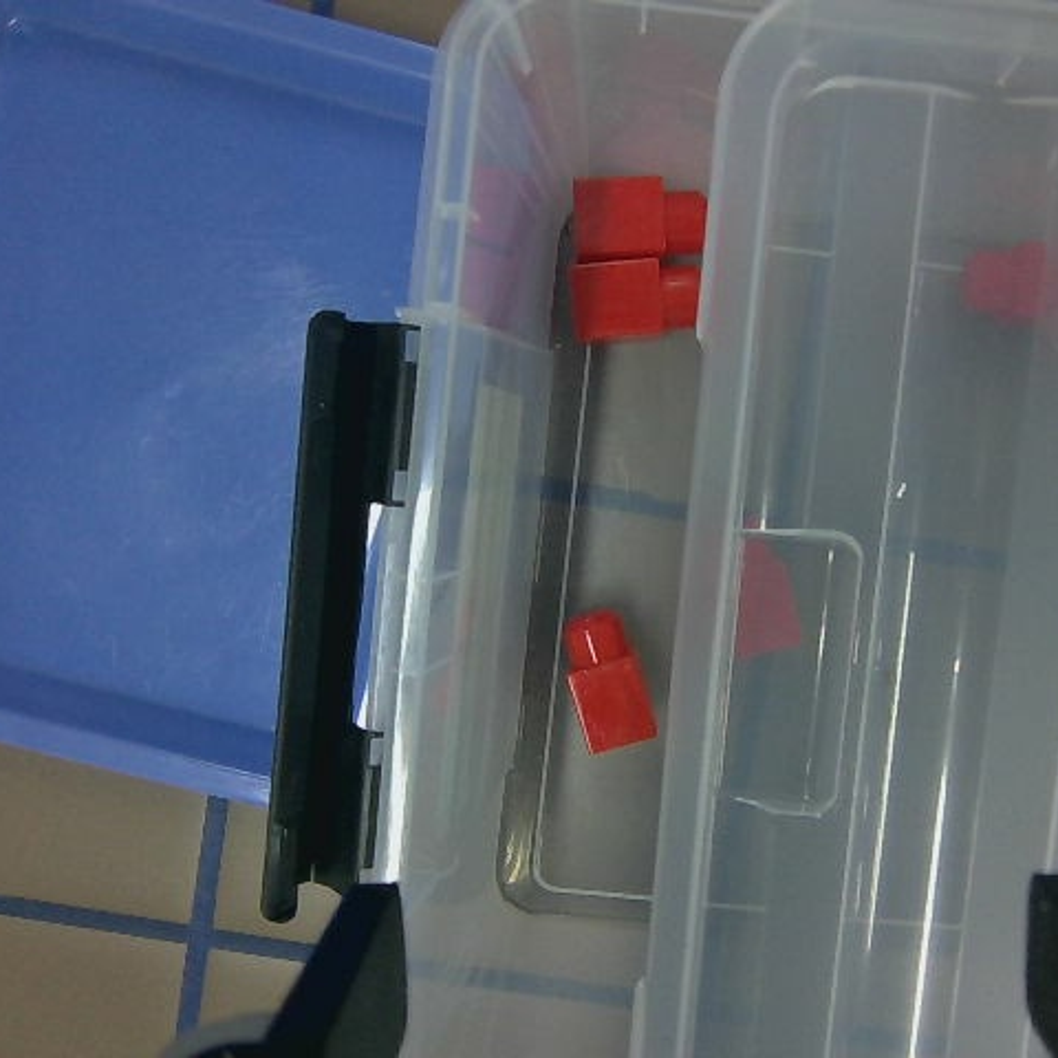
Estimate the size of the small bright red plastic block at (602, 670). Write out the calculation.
Actual span ≈ 5.8 cm
Opposite edges: (586, 613), (624, 744)
Apparent span = √((624 − 586)² + (744 − 613)²) = 136 px
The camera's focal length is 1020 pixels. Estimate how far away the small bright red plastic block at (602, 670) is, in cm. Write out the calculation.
Depth = focal length × actual span / apparent span = 1020 × 5.8 / 136 = 43.5 cm
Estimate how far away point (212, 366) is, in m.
0.45
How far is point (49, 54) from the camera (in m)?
0.44
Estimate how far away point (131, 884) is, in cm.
47.8
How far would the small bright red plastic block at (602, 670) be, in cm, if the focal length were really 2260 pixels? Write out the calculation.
Depth = focal length × actual span / apparent span = 2260 × 5.8 / 136 = 96.4 cm
